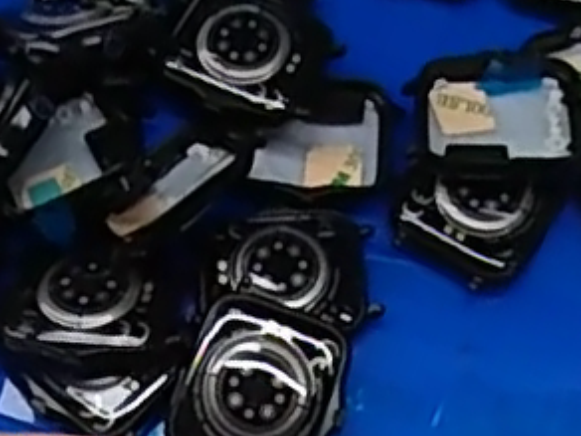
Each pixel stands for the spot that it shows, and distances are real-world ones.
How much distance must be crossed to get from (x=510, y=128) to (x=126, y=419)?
124 millimetres

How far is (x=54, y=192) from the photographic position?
26.9 centimetres

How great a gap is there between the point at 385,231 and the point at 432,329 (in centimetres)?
2.8

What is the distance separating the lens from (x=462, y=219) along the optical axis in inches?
11.43

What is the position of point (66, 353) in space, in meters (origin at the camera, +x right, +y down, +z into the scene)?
(-0.052, 0.031, 0.261)

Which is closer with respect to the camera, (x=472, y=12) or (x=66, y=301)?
(x=66, y=301)

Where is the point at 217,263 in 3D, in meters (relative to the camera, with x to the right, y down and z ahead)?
(-0.018, 0.011, 0.281)

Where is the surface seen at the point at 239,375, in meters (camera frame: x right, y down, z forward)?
(-0.012, 0.036, 0.259)

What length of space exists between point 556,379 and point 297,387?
68 mm

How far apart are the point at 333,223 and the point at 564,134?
0.064 metres

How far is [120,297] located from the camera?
0.266 meters

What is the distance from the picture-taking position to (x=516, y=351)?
0.285 meters

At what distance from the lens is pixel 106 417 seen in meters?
0.261

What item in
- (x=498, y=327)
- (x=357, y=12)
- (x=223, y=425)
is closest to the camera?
(x=223, y=425)

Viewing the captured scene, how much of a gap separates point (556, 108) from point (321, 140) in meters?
0.062

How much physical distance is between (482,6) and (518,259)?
83 millimetres

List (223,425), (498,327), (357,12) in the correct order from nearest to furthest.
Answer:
(223,425) → (498,327) → (357,12)

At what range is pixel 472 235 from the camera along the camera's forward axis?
0.948 ft

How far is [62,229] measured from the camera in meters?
0.273

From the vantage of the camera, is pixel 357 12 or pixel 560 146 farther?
pixel 357 12

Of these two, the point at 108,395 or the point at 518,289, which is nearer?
the point at 108,395

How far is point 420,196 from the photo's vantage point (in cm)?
29.4

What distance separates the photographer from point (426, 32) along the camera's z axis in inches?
12.97
